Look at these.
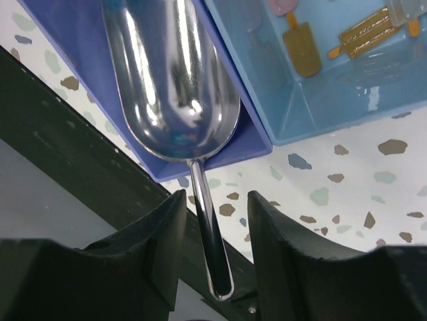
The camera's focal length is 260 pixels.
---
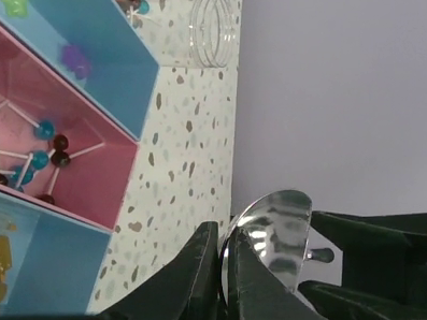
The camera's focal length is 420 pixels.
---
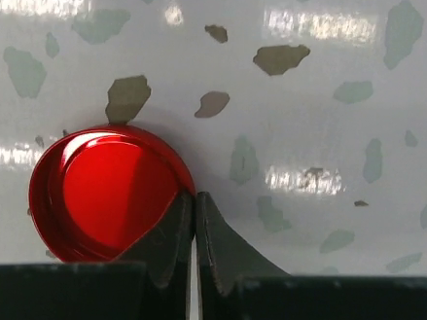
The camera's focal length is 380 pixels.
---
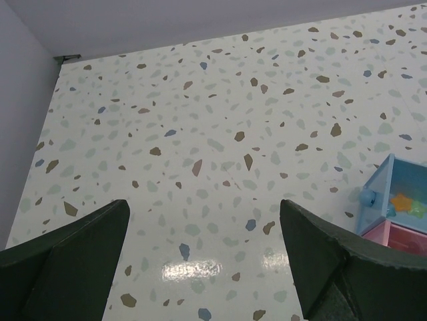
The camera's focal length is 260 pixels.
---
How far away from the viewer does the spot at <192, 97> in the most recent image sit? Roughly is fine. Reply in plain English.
444mm from the camera.
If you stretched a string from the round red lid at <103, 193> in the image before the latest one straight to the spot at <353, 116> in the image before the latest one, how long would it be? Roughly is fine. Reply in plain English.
I get 101mm.
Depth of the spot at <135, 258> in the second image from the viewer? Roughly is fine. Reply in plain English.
It's 510mm away.
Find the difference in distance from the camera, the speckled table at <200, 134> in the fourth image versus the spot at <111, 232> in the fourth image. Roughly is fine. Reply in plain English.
That's about 282mm.
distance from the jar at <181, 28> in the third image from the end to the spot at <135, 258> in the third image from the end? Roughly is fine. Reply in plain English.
Around 287mm.
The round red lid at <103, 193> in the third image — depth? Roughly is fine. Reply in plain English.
Its depth is about 153mm.
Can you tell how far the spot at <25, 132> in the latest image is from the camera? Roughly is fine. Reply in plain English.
455mm or so.
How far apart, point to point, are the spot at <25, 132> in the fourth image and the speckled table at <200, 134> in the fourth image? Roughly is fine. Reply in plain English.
Best guess: 318mm.
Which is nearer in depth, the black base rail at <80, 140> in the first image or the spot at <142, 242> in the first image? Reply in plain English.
The closer one is the spot at <142, 242> in the first image.
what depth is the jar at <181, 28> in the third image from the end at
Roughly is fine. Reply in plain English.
Looks like 343mm.
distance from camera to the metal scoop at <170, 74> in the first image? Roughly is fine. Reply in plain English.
111mm from the camera.
